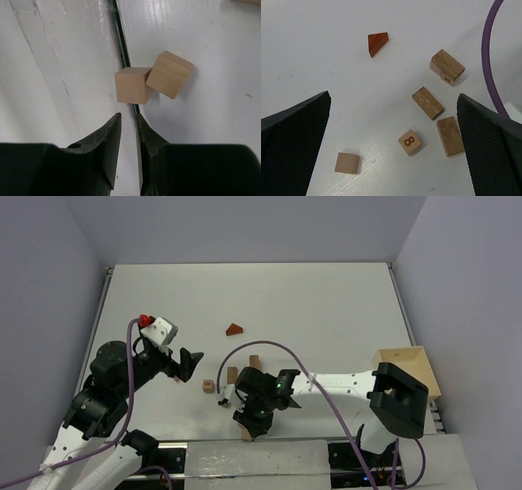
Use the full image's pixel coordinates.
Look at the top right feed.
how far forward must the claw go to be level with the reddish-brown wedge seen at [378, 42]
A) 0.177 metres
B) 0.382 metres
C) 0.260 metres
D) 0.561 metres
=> C
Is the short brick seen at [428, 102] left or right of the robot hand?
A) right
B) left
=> A
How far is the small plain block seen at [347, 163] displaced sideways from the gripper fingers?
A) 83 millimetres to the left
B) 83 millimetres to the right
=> A
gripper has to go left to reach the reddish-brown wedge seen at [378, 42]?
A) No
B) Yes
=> B
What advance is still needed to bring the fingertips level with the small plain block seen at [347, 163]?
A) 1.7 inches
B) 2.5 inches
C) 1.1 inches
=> C
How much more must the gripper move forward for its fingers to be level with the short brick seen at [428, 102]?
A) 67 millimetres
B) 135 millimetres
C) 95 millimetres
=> B
